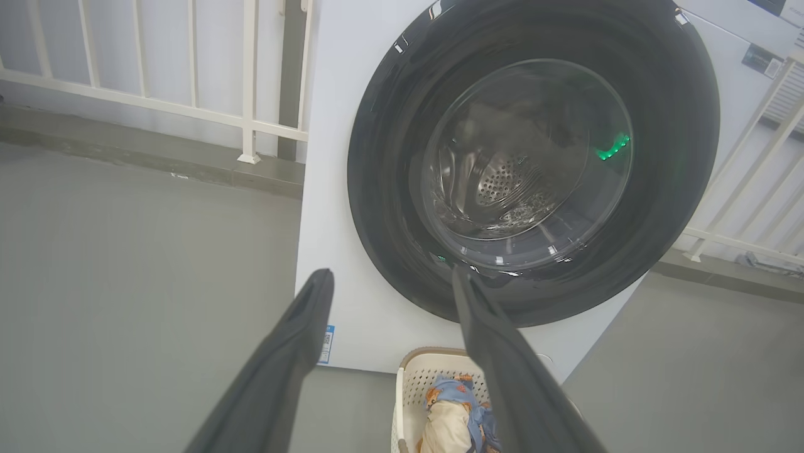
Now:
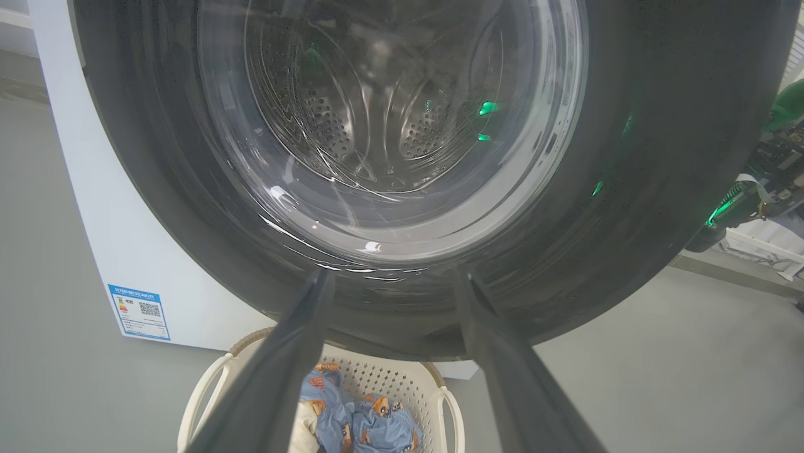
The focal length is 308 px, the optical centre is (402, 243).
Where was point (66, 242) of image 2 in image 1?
[214, 287]
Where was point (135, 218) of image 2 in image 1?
[337, 270]
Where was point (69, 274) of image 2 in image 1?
[228, 313]
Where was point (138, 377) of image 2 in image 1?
[308, 393]
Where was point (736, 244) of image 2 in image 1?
[764, 259]
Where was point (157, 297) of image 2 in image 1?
[332, 328]
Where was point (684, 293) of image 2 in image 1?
[721, 309]
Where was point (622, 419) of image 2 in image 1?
[687, 421]
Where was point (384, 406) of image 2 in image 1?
hidden
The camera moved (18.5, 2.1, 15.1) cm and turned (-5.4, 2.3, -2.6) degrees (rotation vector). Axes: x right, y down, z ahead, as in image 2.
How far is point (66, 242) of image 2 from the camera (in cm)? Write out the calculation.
In image 1: (214, 287)
Lens distortion: too large to triangulate
Depth ≈ 59.3 cm
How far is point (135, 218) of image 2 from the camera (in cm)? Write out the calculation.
In image 1: (337, 270)
Lens distortion: too large to triangulate
Depth ≈ 34.9 cm
